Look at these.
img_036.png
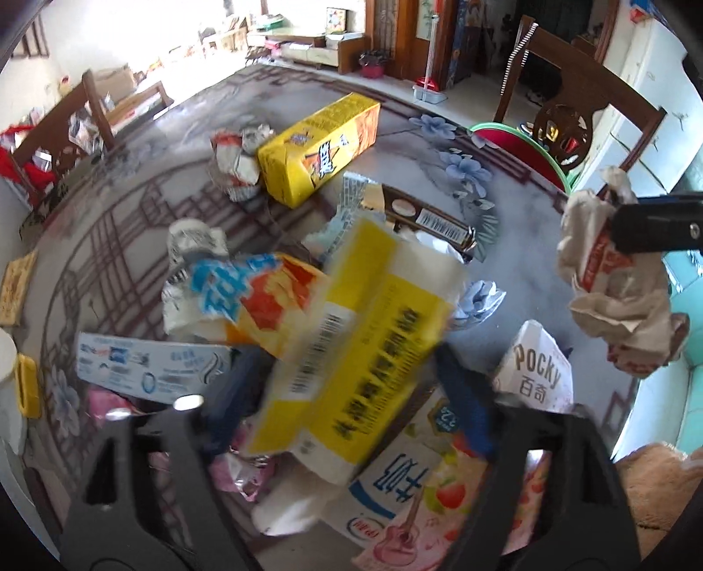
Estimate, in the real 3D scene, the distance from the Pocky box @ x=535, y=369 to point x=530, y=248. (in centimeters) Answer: 14.8
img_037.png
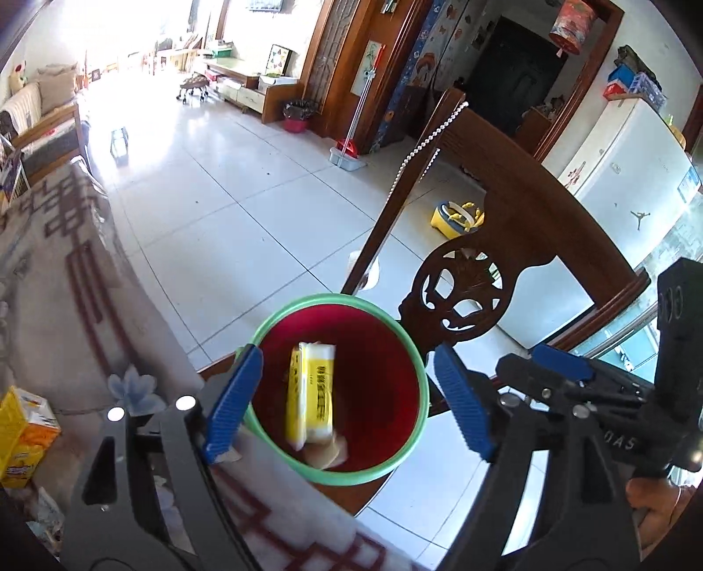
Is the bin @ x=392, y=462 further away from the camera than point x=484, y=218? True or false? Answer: False.
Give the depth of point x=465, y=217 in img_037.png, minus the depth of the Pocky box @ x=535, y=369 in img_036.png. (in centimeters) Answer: 157.8
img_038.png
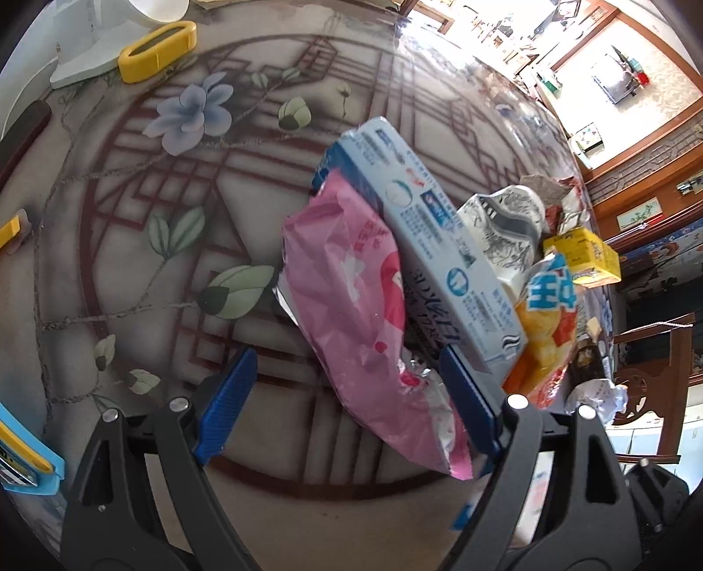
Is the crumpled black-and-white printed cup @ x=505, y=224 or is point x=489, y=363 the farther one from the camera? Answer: crumpled black-and-white printed cup @ x=505, y=224
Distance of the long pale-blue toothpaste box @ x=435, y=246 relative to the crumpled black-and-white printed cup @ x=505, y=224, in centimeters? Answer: 9.1
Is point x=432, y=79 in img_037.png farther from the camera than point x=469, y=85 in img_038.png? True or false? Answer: True.
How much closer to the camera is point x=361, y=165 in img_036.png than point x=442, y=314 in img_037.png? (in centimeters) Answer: 19.5
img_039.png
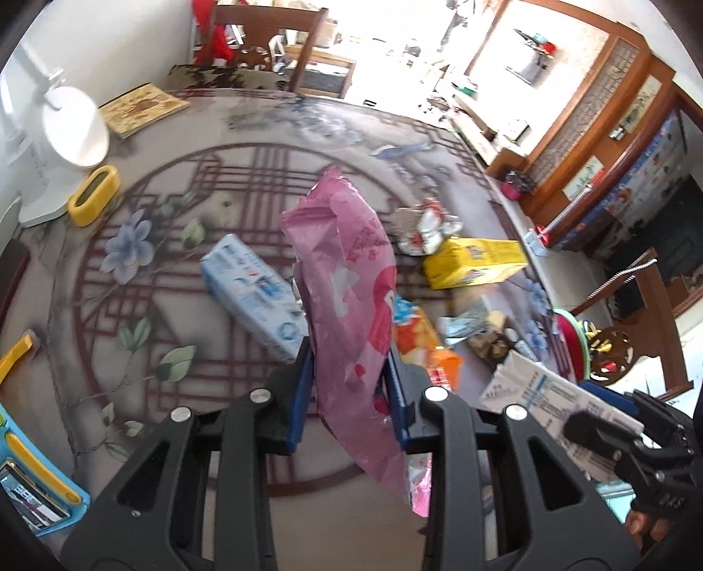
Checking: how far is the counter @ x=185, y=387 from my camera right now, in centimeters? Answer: 17.9
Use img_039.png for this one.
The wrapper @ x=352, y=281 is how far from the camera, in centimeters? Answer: 9.5
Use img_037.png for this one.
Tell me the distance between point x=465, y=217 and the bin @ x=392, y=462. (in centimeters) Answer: 173.4
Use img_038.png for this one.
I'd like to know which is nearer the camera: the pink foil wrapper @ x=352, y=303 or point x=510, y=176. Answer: pink foil wrapper @ x=352, y=303
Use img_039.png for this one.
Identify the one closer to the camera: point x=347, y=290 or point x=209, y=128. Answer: point x=347, y=290
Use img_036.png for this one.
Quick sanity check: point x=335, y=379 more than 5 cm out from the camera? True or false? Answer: True.
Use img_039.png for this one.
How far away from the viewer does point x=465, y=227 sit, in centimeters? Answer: 39.7
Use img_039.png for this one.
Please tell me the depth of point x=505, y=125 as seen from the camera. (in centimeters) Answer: 238.4
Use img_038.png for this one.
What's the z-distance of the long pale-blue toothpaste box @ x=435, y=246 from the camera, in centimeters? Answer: 11.8
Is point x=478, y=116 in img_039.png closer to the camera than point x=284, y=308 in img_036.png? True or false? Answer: False.
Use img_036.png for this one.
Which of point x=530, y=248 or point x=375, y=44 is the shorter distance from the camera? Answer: point x=530, y=248
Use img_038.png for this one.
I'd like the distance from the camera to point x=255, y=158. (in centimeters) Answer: 15.5
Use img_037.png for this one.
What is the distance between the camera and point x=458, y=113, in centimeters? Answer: 32.4
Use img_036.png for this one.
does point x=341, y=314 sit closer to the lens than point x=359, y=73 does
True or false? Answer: True.
